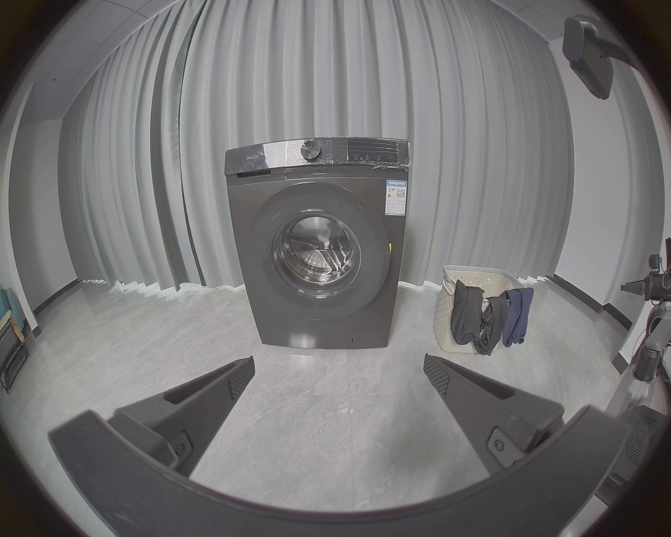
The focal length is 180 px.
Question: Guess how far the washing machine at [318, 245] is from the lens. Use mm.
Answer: About 645 mm from the camera.

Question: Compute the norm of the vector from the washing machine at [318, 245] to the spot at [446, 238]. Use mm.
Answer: Around 968 mm, point to point.

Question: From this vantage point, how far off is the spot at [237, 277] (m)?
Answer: Approximately 1.285 m.

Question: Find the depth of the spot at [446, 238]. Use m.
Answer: That's 1.125 m.

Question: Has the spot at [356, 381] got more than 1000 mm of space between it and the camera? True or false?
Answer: false

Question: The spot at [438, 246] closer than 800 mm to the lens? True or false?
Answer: false

